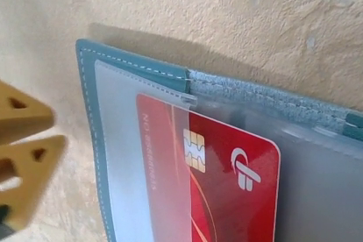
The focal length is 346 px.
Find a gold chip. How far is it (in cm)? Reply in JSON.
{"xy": [193, 152], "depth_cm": 9.6}
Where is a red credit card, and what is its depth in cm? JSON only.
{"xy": [233, 213], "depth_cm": 9.2}
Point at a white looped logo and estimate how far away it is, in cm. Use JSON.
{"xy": [246, 169], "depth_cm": 8.4}
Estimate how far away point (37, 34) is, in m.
0.157
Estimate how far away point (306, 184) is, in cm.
8.0
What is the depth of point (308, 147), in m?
0.077
